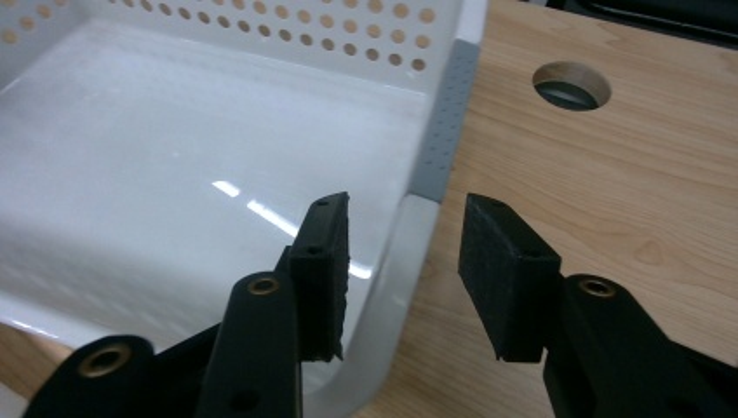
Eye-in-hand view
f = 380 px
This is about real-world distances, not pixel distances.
<question>How far is the spot at [199, 267] located from the spot at [580, 218]?</question>
<answer>~0.197 meters</answer>
<question>Can you tell how far the spot at [448, 209] is from the camera?</question>
<answer>~0.203 meters</answer>
<question>Nearer to camera: the spot at [580, 218], or the spot at [296, 270]?</question>
<answer>The spot at [296, 270]</answer>
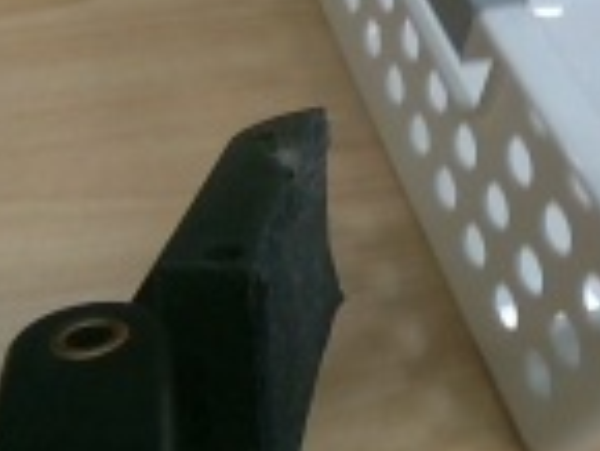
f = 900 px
<question>How far is the spot at [573, 221] located from the spot at [295, 403]?</question>
<answer>~0.076 meters</answer>
<question>Can you tell how far the spot at [233, 345] is from the camera?</question>
<answer>~0.079 meters</answer>
<question>Nearer to camera: the spot at [382, 333], or the spot at [39, 382]?</question>
<answer>The spot at [39, 382]</answer>
